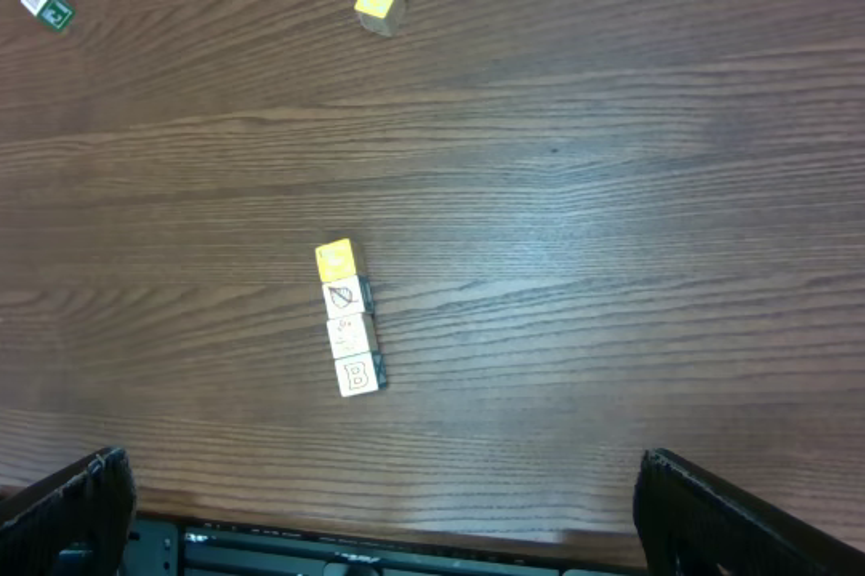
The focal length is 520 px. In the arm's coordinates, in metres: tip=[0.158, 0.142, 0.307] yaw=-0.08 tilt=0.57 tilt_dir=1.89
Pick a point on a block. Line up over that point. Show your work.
Block: pixel (359, 368)
Where the gripper would land: (481, 366)
Error right in the picture ~ -0.090 m
Error up in the picture ~ -0.001 m
Picture right, in the arm's axes = (cos(yaw), sin(yaw)) = (cos(-0.08), sin(-0.08)) = (0.997, -0.080)
Picture up, in the arm's axes = (-sin(yaw), cos(yaw)) = (0.080, 0.997)
Move = error right * picture right + error up * picture up = -0.090 * (0.997, -0.080) + (-0.001) * (0.080, 0.997) = (-0.090, 0.006) m
Target = tip + move = (0.158, 0.142) + (-0.090, 0.006) = (0.068, 0.148) m
Distance to move = sqrt((-0.090)**2 + 0.006**2) = 0.090 m
Lined up to begin with (within 0.02 m)? 0.090 >= 0.02, so no
